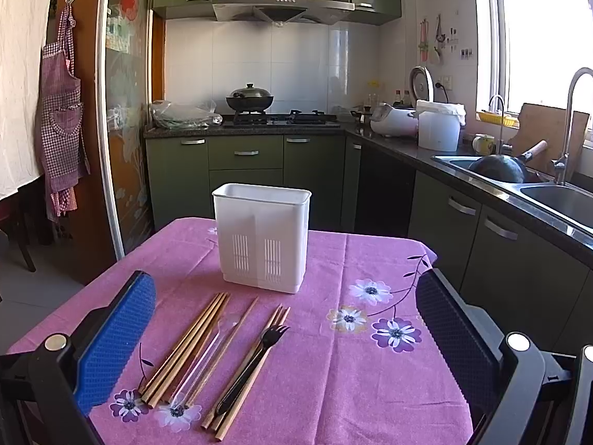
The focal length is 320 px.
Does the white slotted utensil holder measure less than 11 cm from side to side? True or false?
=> false
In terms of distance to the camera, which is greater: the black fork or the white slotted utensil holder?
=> the white slotted utensil holder
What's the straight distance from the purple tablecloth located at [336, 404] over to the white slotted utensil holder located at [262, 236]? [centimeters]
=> 26.2 cm
